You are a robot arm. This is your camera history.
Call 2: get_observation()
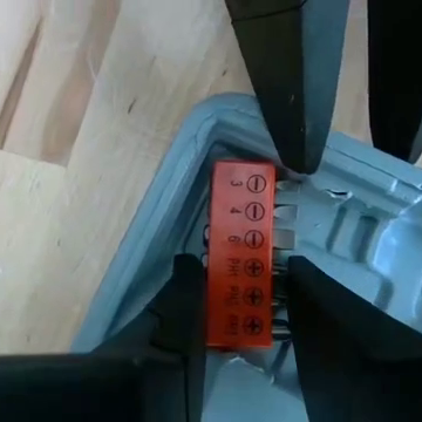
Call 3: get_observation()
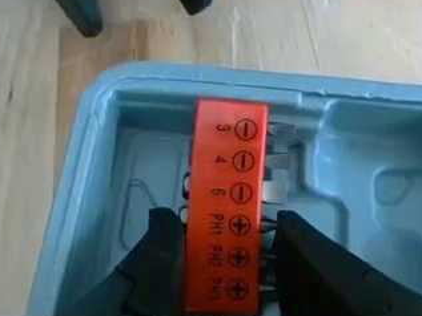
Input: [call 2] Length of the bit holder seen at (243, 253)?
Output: 5.1 cm
